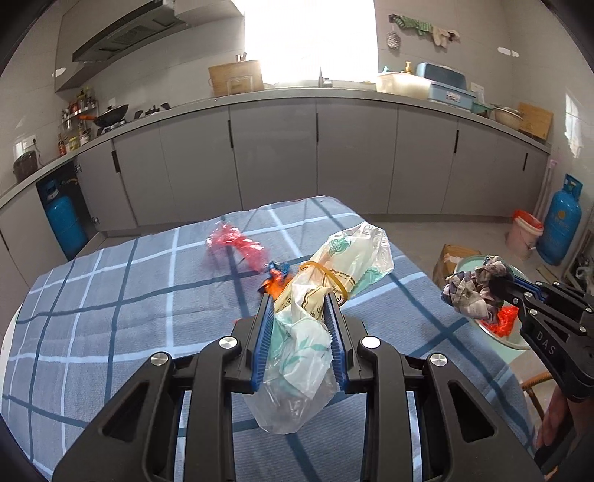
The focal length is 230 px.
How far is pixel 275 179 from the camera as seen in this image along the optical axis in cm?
117.8

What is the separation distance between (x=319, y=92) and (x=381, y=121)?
344 mm

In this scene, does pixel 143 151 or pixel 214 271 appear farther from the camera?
pixel 143 151

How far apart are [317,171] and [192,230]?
0.860m

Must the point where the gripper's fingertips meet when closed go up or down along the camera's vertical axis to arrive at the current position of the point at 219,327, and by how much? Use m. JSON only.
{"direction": "down", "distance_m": 0.068}

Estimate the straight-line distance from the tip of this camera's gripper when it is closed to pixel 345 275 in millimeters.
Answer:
34

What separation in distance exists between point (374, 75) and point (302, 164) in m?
0.962

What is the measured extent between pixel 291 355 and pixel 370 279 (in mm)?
82

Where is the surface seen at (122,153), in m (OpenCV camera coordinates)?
(-1.068, -0.552, 1.017)

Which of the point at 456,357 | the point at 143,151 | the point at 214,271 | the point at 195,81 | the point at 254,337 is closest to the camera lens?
the point at 254,337

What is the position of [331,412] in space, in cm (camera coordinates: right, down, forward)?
(3.2, 15.8, 17.1)

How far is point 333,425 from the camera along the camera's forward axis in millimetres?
159

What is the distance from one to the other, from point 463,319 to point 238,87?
1.607 metres

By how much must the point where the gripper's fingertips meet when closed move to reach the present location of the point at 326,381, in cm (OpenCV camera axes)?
(1.5, 3.2, -3.4)

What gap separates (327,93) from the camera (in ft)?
2.951

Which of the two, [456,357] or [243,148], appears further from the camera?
[243,148]

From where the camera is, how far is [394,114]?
94.7cm

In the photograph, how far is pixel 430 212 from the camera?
1.284 meters

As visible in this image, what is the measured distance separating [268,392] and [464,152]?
151.3cm

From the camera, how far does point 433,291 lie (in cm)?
28.2

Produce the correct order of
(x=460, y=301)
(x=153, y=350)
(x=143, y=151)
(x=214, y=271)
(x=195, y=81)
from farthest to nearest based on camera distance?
(x=195, y=81), (x=143, y=151), (x=214, y=271), (x=153, y=350), (x=460, y=301)

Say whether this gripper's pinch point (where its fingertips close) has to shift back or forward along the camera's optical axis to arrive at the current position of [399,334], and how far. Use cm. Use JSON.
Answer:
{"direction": "forward", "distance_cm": 10.5}

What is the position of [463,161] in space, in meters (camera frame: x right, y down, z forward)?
(1.007, -0.502, 1.059)

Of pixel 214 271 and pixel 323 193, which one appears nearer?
pixel 214 271

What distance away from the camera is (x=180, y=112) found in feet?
3.029

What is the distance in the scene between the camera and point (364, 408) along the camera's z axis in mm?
169

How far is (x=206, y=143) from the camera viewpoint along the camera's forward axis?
1042mm
